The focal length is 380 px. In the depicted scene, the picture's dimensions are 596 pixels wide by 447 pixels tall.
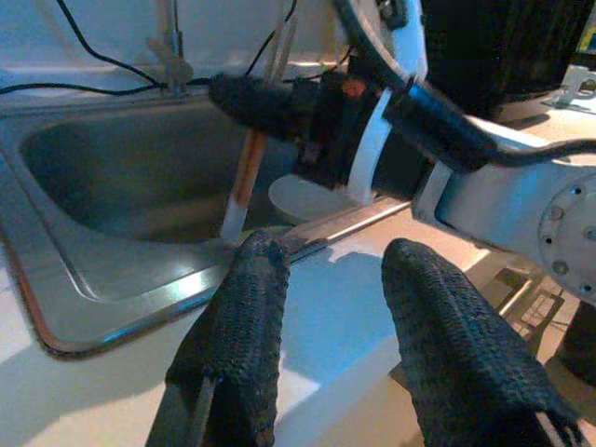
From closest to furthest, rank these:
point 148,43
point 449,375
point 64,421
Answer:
point 449,375, point 64,421, point 148,43

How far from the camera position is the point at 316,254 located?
0.760 feet

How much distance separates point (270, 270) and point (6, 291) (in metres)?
0.167

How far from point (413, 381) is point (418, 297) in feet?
0.052

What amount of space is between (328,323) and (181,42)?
18.17 inches

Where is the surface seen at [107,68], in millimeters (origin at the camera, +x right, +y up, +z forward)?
(-253, 207, 482)

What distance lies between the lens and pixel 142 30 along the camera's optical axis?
0.480 metres

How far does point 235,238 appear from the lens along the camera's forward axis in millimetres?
230

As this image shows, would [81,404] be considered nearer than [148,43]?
Yes

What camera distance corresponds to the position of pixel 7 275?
188mm

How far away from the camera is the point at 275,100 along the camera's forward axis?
0.170 m

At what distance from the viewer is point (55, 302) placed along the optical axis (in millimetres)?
174

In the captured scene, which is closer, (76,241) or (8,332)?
(8,332)

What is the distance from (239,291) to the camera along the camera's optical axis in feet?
0.236

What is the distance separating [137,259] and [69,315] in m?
0.046

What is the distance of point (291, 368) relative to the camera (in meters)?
0.162

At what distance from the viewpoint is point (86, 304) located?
175 millimetres

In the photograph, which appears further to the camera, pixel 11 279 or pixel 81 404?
pixel 11 279

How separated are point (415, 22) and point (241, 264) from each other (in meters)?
0.125

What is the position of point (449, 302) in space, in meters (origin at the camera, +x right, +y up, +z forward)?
(0.027, -0.014, 0.070)

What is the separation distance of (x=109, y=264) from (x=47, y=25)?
399 mm

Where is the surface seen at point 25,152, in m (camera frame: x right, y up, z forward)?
(-0.267, 0.074, 0.359)

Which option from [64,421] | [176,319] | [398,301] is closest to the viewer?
[398,301]
